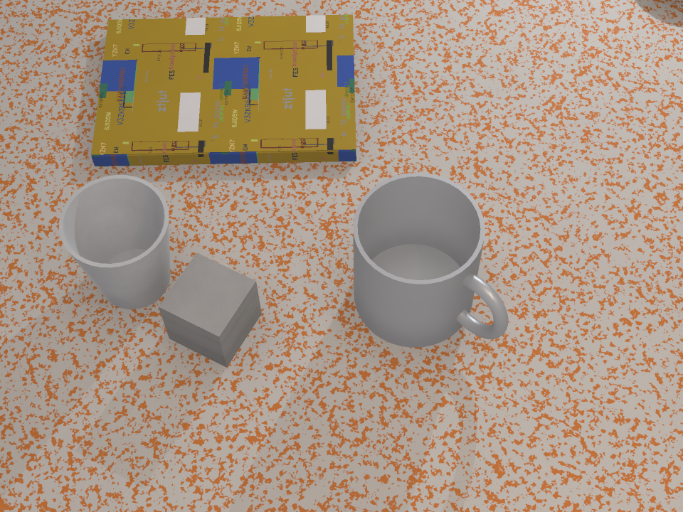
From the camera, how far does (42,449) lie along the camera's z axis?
758mm

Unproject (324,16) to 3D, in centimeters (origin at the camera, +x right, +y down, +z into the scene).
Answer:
(-1.4, -20.4, 93.8)

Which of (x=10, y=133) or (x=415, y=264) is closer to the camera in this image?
(x=415, y=264)

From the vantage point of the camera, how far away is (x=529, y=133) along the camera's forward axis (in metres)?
0.889

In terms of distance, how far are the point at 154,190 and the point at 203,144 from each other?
11.2cm

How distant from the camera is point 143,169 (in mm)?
877

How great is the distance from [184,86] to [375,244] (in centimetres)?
22.1

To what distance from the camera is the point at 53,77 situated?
92.7 centimetres

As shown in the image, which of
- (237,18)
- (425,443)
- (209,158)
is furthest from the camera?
(237,18)

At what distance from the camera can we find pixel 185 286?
0.765m

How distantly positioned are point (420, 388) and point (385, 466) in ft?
0.205

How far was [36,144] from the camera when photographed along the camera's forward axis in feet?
2.925

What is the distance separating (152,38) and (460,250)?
329 mm

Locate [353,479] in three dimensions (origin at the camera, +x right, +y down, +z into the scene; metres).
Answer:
(0.008, 0.151, 0.743)

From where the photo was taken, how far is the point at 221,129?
2.881ft

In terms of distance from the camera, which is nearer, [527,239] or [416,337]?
[416,337]

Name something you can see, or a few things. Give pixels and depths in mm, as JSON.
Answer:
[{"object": "book", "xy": [226, 91], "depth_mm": 898}, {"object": "cup", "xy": [120, 235], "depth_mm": 820}]

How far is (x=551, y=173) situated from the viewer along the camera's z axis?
869 millimetres
